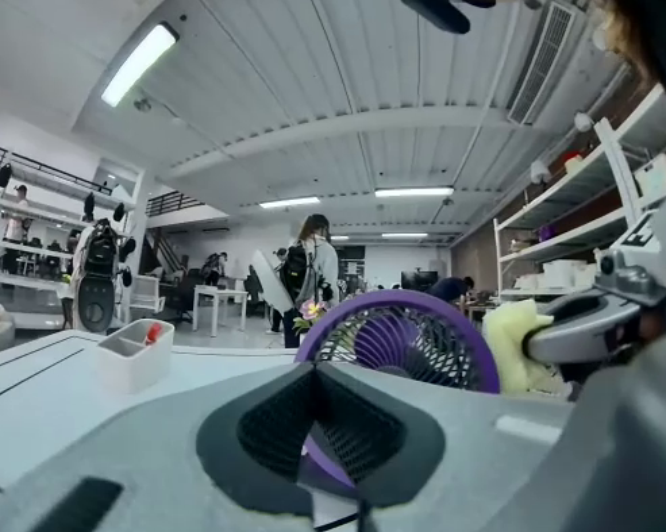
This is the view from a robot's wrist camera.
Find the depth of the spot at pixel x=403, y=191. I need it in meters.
About 3.001 m from the camera.
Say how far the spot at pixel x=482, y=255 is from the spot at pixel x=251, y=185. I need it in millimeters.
The distance is about 5162 mm.
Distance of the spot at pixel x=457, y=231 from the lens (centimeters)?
The spot at pixel x=457, y=231 sits about 460.4 cm away.
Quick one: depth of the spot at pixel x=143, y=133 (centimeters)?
That's 184.9 cm.
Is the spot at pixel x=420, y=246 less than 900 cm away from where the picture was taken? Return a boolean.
true
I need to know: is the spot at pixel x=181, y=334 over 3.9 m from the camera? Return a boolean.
false
